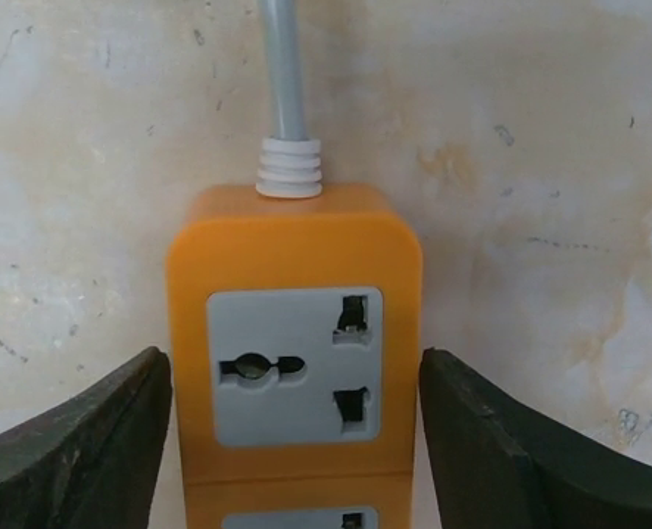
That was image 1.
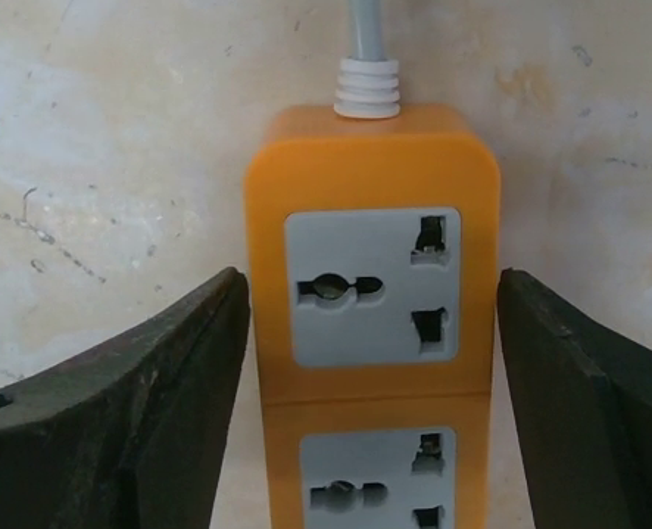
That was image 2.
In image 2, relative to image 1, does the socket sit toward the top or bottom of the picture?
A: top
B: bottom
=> A
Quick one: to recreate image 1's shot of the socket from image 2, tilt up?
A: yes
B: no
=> A
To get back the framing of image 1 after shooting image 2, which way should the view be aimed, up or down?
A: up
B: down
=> A
